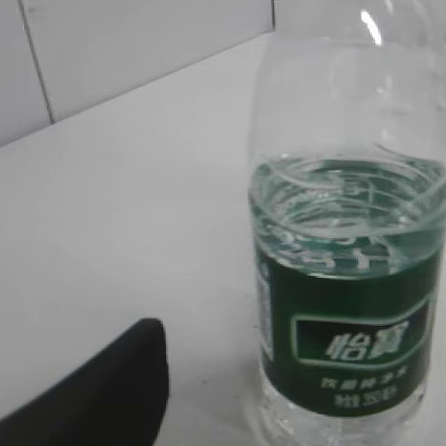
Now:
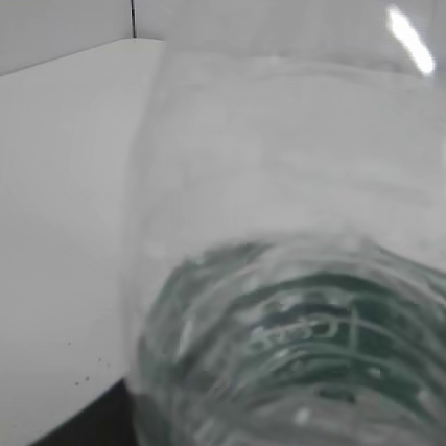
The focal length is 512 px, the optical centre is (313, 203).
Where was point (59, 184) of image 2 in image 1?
[211, 172]
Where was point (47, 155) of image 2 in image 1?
[200, 147]
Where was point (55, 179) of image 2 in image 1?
[208, 167]
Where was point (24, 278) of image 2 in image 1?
[190, 248]
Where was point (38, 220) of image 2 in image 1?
[197, 202]
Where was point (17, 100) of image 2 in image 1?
[174, 100]
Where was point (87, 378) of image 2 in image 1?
[241, 328]
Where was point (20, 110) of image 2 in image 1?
[177, 108]
